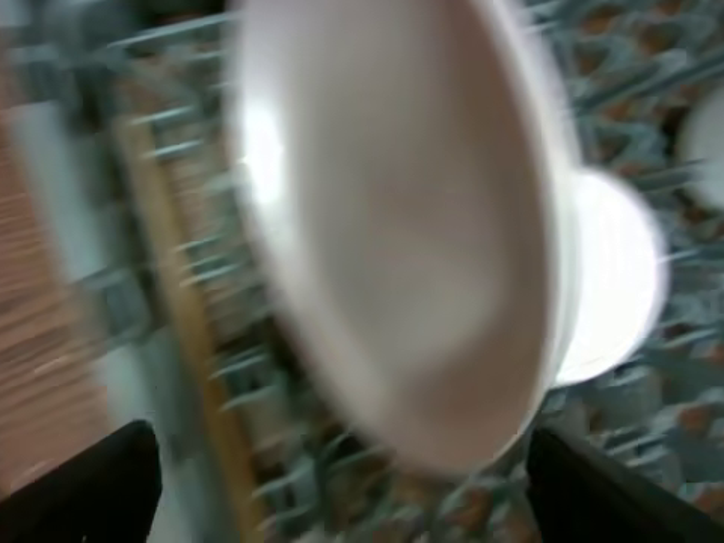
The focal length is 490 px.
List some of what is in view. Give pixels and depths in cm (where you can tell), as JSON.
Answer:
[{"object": "bowl", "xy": [614, 287], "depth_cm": 21.7}, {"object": "plate", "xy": [392, 227]}]

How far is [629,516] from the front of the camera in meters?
0.064

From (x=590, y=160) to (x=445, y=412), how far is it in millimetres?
209

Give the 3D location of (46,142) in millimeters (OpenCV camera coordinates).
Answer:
(-119, -49, 179)

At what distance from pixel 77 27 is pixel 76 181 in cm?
8.2

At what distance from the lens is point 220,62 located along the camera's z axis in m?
0.268

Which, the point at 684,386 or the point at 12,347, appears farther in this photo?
the point at 684,386

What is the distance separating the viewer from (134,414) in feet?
0.603

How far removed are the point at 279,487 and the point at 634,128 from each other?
293mm

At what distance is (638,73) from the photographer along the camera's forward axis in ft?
0.964

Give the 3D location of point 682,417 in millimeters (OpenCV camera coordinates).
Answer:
(200, 91, 312)

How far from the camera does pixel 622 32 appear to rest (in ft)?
0.963

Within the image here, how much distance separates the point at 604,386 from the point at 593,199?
0.471 ft

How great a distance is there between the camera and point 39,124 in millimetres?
178

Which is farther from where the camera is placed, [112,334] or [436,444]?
[112,334]

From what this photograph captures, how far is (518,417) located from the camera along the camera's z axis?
0.413 ft

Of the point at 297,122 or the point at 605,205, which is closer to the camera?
the point at 297,122

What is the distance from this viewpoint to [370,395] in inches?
7.53
